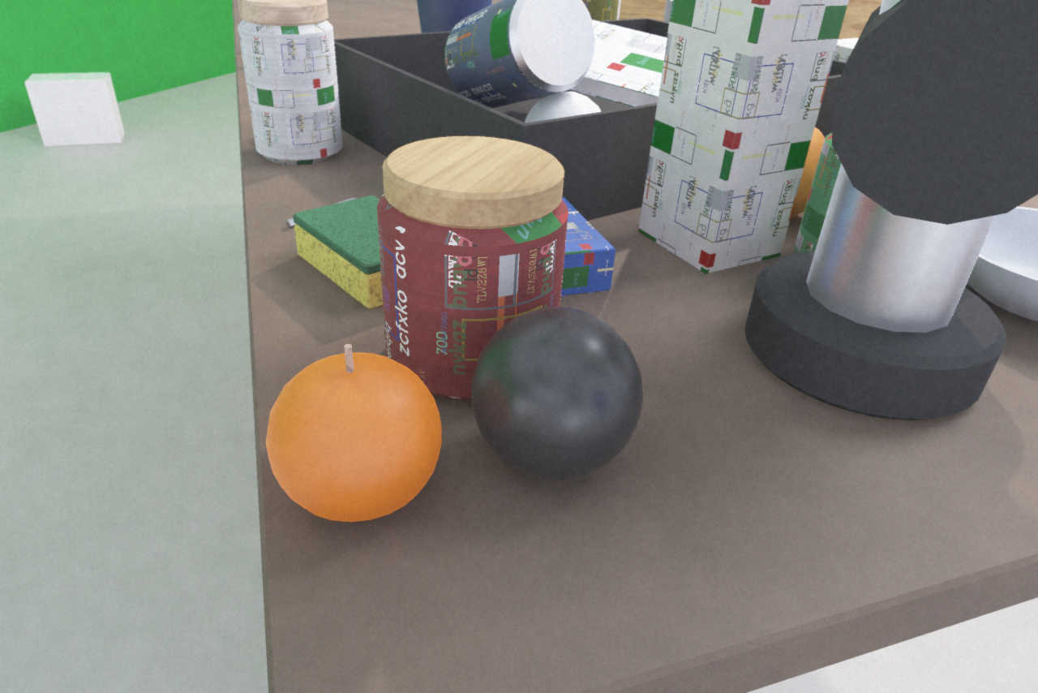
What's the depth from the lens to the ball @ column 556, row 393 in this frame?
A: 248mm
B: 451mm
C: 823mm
A
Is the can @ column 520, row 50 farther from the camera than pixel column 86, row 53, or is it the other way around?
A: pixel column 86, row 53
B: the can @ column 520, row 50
A
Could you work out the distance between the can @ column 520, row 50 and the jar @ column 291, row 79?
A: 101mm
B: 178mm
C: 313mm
B
